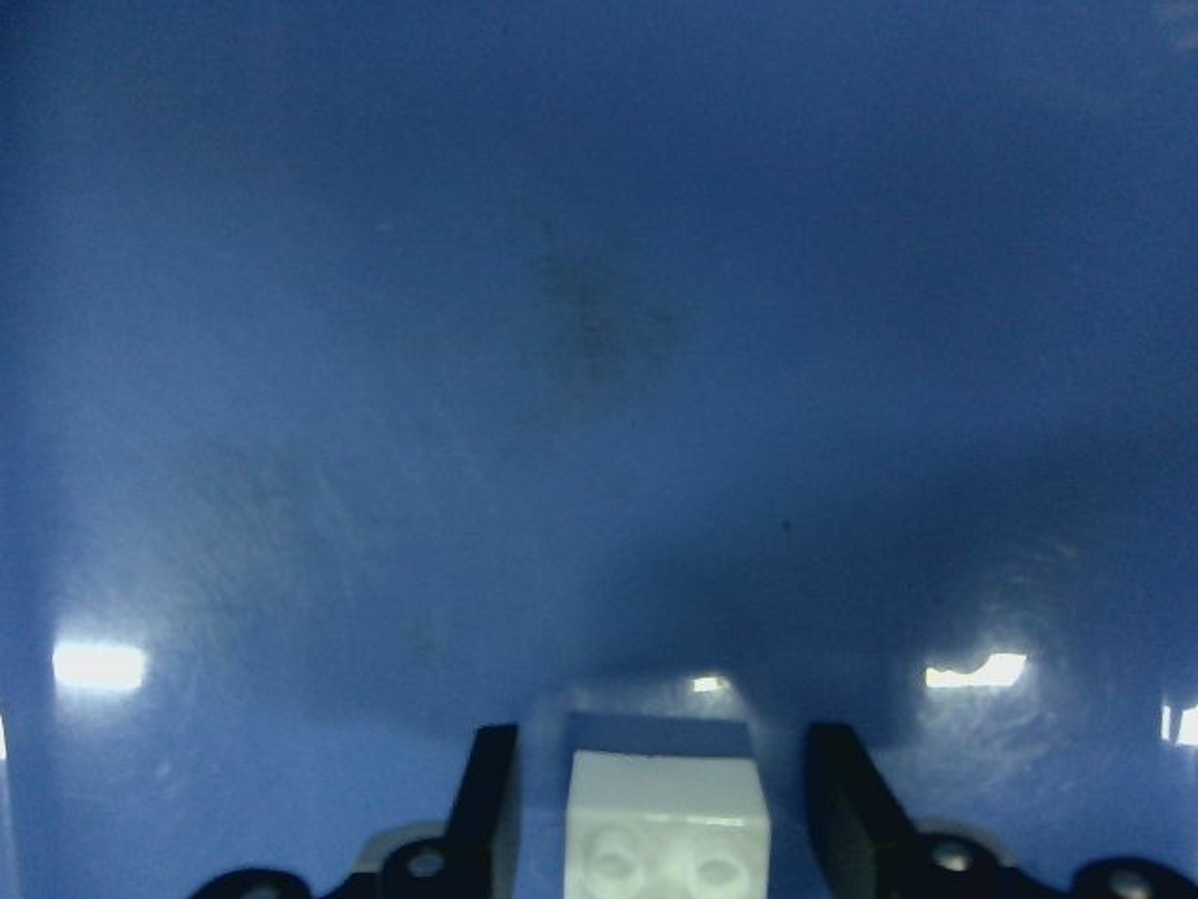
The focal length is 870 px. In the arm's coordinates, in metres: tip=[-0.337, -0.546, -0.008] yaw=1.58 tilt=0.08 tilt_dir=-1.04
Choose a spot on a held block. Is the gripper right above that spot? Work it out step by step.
Held block: at (669, 819)
Going straight down, the gripper lands at: (671, 763)
Gap right in the picture ≈ -0.001 m
Gap up in the picture ≈ 0.004 m
Picture right, in the arm's axes = (cos(yaw), sin(yaw)) = (cos(1.58), sin(1.58)) = (-0.009, 1.000)
Picture up, in the arm's axes = (-sin(yaw), cos(yaw)) = (-1.000, -0.009)
Move = gap right × picture right + gap up × picture up = -0.001 × (-0.009, 1.000) + 0.004 × (-1.000, -0.009) = (-0.004, -0.001) m
Target = tip + move = (-0.337, -0.546) + (-0.004, -0.001) = (-0.341, -0.547) m
Length of the move = √((-0.004)² + (-0.001)²) = 0.004 m
Lined up (within 0.02 m)? 0.004 < 0.02, so yes
